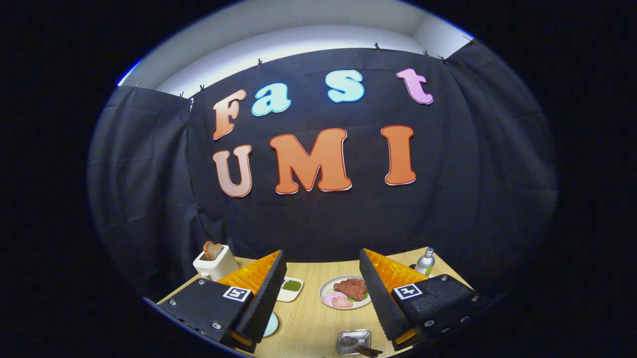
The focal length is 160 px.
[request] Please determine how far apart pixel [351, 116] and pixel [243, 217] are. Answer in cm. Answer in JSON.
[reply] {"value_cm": 84.8}
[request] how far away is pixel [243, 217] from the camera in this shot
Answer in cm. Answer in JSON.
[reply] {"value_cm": 86.3}
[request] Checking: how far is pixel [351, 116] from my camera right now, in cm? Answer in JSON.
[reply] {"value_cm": 67.3}
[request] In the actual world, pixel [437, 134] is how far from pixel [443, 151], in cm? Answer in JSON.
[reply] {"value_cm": 9.9}
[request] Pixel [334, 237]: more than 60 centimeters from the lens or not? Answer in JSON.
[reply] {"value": true}
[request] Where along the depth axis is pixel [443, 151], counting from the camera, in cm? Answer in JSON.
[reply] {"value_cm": 62.3}
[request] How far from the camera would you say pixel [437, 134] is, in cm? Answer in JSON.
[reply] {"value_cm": 61.3}
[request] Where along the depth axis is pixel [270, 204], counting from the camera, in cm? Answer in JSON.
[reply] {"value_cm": 81.1}
